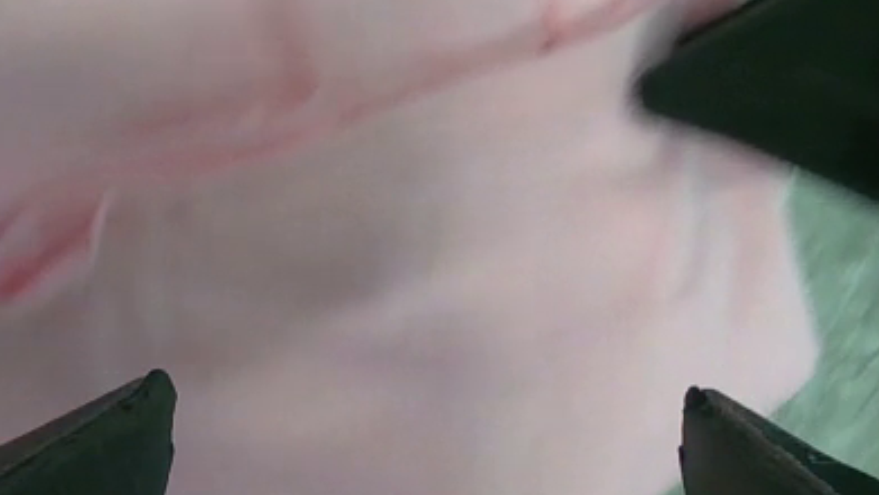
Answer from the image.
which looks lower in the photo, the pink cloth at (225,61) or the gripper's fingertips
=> The gripper's fingertips.
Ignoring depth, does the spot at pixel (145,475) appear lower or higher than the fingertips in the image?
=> Lower.
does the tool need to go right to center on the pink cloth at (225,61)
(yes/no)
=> No.
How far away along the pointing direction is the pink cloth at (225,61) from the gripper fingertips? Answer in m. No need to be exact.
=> Approx. 0.09 m.
